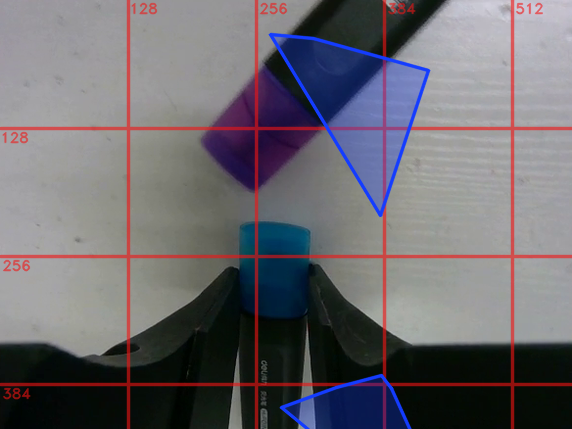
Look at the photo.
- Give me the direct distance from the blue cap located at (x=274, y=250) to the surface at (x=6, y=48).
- 11.9 centimetres.
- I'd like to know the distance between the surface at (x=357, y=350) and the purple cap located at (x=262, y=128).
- 7.3 centimetres.
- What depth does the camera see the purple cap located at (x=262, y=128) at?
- 11.9 centimetres.
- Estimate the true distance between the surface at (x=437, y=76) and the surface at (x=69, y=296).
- 17.2 centimetres.
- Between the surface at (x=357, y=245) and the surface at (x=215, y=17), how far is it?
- 9.1 centimetres.
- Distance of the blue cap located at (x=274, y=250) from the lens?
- 13.0 centimetres.
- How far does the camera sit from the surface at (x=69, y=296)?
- 17.1 centimetres.
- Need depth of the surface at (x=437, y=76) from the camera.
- 12.1 centimetres.
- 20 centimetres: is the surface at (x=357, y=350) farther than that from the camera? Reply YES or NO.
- NO.
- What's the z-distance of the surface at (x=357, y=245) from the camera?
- 14.4 centimetres.
